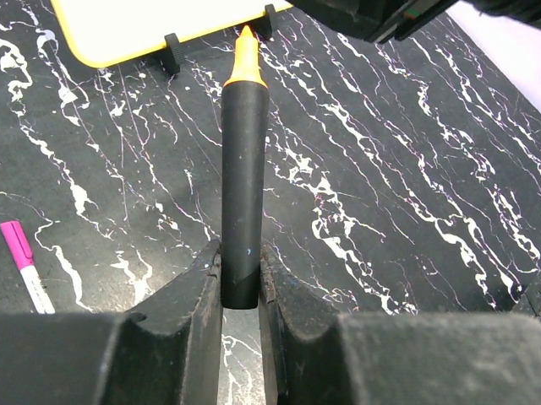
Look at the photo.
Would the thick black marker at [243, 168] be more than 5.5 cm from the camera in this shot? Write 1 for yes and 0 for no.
1
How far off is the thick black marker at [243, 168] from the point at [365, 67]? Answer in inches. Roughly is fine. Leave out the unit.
19
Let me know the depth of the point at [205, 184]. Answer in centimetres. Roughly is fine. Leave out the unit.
36
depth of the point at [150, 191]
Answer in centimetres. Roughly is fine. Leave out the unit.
33
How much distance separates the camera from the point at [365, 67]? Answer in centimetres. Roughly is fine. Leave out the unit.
53
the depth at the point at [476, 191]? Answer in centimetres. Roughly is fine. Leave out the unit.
51
